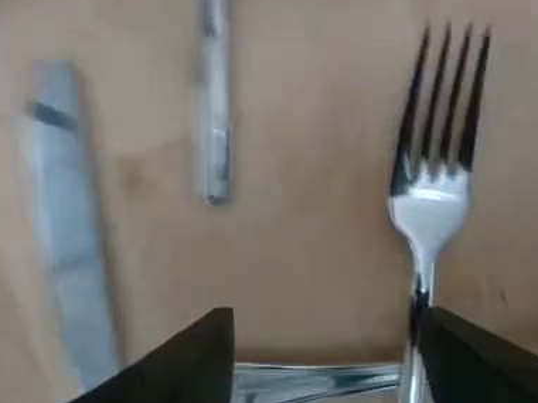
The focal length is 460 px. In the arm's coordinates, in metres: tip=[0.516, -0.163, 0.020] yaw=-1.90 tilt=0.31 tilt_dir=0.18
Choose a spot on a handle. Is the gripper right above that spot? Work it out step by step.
Handle: at (303, 383)
Where the gripper would land: (332, 310)
Offset right in the image ≈ -0.007 m
Offset up in the image ≈ -0.022 m
Image right, in the arm's axes = (cos(yaw), sin(yaw)) = (cos(-1.90), sin(-1.90)) = (-0.323, -0.946)
Image up, in the arm's axes = (-sin(yaw), cos(yaw)) = (0.946, -0.323)
Move = offset right × image right + offset up × image up = -0.007 × (-0.323, -0.946) + (-0.022) × (0.946, -0.323) = (-0.019, 0.014) m
Target = tip + move = (0.516, -0.163) + (-0.019, 0.014) = (0.497, -0.149) m
Distance to move = √((-0.019)² + 0.014²) = 0.024 m
Lined up (within 0.02 m)? 0.024 ≥ 0.02, so no
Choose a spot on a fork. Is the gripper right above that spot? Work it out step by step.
Fork: at (432, 204)
Where the gripper would land: (332, 310)
Offset right in the image ≈ 0.026 m
Offset up in the image ≈ 0.030 m
Image right, in the arm's axes = (cos(yaw), sin(yaw)) = (cos(-1.90), sin(-1.90)) = (-0.323, -0.946)
Image up, in the arm's axes = (-sin(yaw), cos(yaw)) = (0.946, -0.323)
Move = offset right × image right + offset up × image up = 0.026 × (-0.323, -0.946) + 0.030 × (0.946, -0.323) = (0.020, -0.034) m
Target = tip + move = (0.516, -0.163) + (0.020, -0.034) = (0.536, -0.197) m
Distance to move = √(0.020² + (-0.034)²) = 0.039 m
Lined up (within 0.02 m)? 0.039 ≥ 0.02, so no
